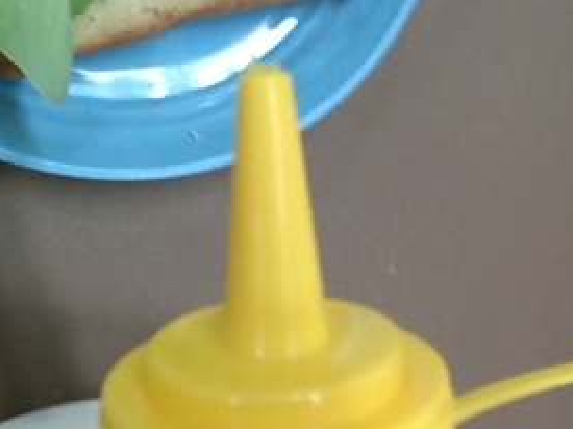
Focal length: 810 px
> Which is the more distant of the point at 507,13 and the point at 265,40? Tell me briefly.
My answer is the point at 507,13.
> If you measured from the camera, would the point at 367,319 or the point at 205,80 be closer? Tell me briefly.
The point at 367,319 is nearer the lens.
> The point at 117,298: less than 24 inches from camera? Yes or no?
yes
